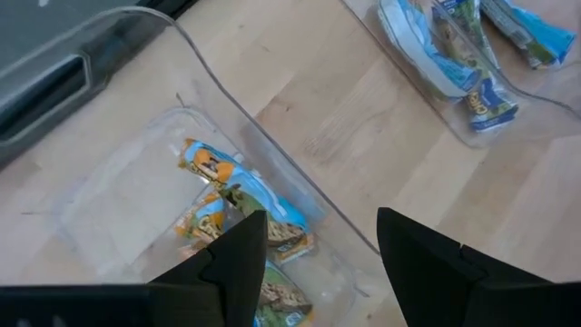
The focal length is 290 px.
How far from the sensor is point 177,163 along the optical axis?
24.4cm

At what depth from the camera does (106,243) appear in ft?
0.747

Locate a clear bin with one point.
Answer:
(195, 136)

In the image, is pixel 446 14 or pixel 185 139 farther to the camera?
pixel 446 14

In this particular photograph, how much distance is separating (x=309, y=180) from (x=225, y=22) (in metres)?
0.163

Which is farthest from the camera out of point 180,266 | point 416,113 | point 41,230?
point 416,113

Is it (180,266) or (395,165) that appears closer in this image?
(180,266)

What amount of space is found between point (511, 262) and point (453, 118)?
0.473 feet

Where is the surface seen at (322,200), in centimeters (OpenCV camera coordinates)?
(2.6, 2.9, 25.6)

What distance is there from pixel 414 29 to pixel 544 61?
142mm

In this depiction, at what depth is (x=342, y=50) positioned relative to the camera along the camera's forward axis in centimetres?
27.9

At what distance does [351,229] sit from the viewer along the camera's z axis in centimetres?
25.5

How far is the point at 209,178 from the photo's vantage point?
226mm

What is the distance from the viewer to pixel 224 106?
25.6 centimetres

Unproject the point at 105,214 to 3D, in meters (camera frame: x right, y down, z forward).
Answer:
(-0.148, 0.038, 0.231)

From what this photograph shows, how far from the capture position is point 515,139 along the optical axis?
11.40 inches

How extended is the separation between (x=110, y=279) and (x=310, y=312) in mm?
158

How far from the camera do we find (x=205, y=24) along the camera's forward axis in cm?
26.4
